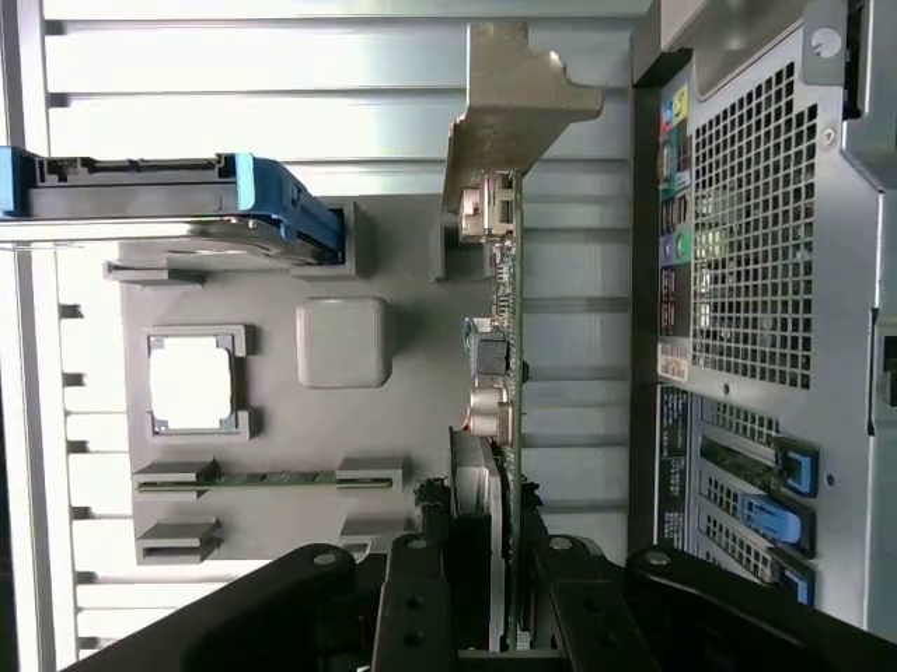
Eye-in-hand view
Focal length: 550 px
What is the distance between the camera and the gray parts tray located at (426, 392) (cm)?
~31.4 centimetres
